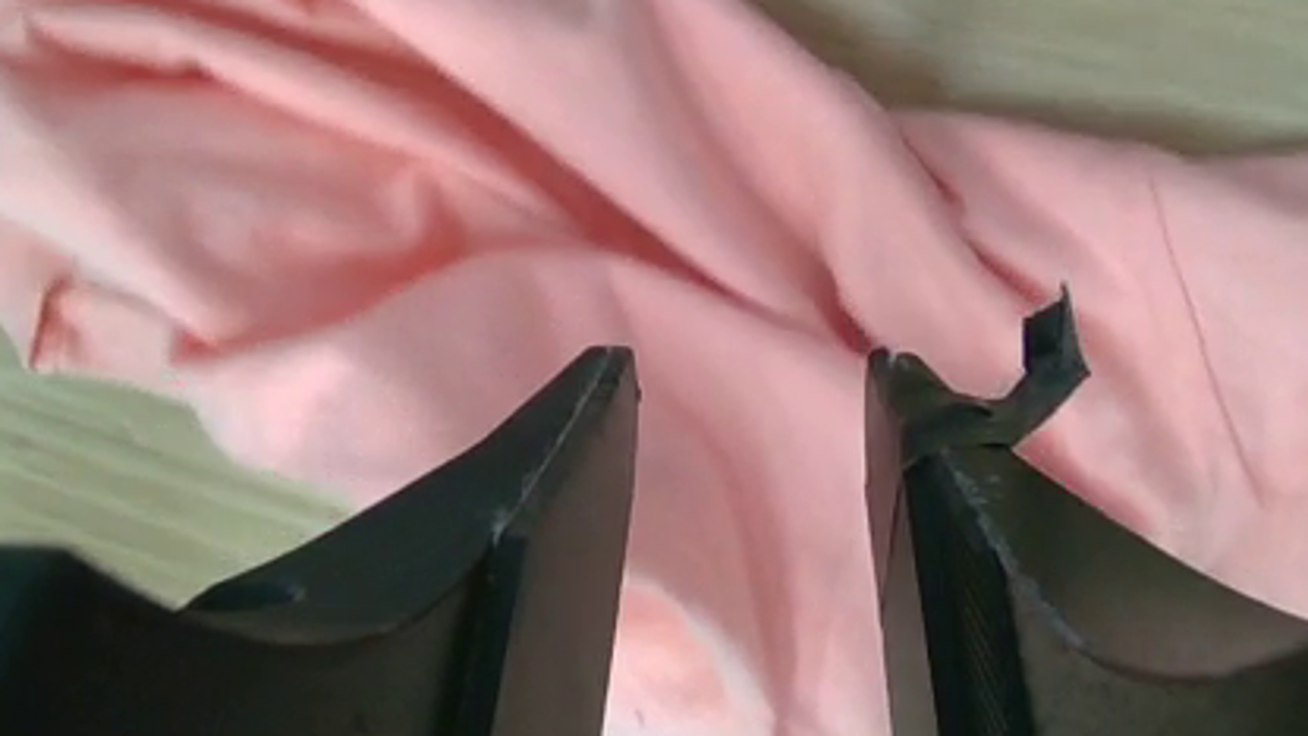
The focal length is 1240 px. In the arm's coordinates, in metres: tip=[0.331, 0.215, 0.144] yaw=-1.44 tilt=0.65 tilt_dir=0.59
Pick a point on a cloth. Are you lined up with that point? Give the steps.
Cloth: at (271, 152)
Where the gripper would land if it went straight down: (947, 149)
Error right in the image ≈ -0.143 m
Error up in the image ≈ -0.002 m
Image right, in the arm's axes = (cos(yaw), sin(yaw)) = (cos(-1.44), sin(-1.44)) = (0.130, -0.991)
Image up, in the arm's axes = (-sin(yaw), cos(yaw)) = (0.991, 0.130)
Move = error right × image right + error up × image up = -0.143 × (0.130, -0.991) + (-0.002) × (0.991, 0.130) = (-0.021, 0.141) m
Goal = tip + move = (0.331, 0.215) + (-0.021, 0.141) = (0.310, 0.356) m
Distance to move = √((-0.021)² + 0.141²) = 0.143 m
Lined up (within 0.02 m)? 0.143 ≥ 0.02, so no
